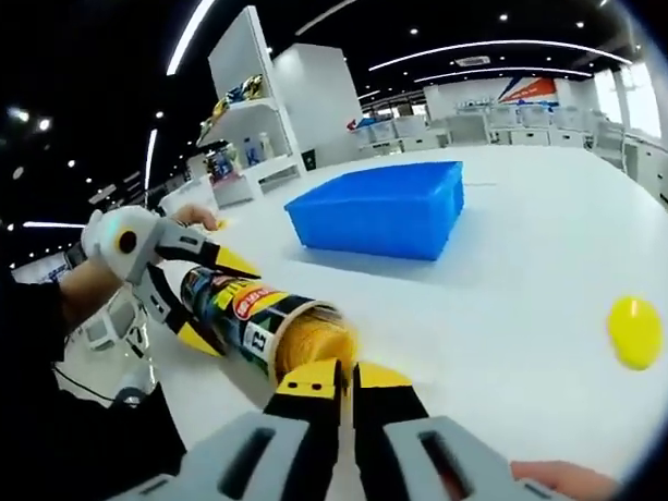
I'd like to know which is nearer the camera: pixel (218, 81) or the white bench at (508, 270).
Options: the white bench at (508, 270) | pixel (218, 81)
the white bench at (508, 270)
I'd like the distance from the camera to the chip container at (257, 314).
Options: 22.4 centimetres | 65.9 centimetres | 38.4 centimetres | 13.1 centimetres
13.1 centimetres
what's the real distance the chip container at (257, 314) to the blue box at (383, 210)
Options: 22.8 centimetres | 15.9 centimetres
15.9 centimetres
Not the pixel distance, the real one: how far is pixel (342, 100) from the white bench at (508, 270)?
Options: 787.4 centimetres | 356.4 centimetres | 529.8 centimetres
356.4 centimetres
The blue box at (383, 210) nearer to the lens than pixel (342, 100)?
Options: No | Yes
Yes
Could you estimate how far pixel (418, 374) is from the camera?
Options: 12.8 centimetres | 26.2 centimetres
12.8 centimetres
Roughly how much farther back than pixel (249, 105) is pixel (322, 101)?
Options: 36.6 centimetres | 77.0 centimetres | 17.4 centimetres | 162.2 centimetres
162.2 centimetres
